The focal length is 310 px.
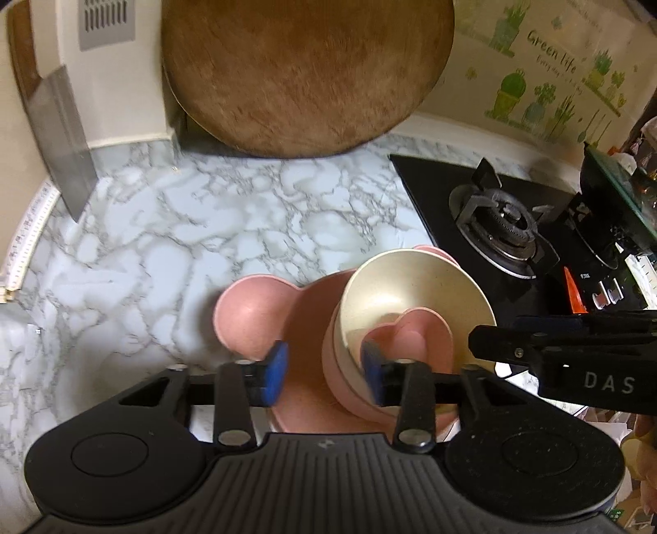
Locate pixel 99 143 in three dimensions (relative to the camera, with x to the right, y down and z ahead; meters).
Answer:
(-0.322, -0.186, 0.323)

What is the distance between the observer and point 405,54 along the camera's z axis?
0.332 meters

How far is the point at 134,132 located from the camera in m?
0.336

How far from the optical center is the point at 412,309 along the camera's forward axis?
8.44 inches

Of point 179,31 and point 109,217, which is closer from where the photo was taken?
point 179,31

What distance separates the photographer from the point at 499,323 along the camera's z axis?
0.342 metres

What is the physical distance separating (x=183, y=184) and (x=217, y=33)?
0.211 m

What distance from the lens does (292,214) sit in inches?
15.25

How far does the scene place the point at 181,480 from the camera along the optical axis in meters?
0.045

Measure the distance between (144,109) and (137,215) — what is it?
145 mm

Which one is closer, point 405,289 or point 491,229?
point 405,289

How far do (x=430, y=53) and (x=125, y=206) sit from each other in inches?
18.50

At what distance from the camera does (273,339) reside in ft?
0.794

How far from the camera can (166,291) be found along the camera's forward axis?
0.288 m

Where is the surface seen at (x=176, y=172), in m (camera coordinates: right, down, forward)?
(-0.215, -0.147, 0.394)

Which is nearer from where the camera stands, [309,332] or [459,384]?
[459,384]

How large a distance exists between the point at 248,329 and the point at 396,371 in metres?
0.161

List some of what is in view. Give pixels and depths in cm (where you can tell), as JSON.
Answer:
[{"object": "cream bowl", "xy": [410, 279], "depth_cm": 22.3}, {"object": "pink bowl", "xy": [330, 369]}, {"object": "small pink heart-shaped dish", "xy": [410, 341]}, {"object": "pink bear-shaped plate", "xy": [250, 316], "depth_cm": 24.5}, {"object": "big round wooden board", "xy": [304, 69], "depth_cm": 32.8}, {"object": "cleaver", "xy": [61, 139]}]
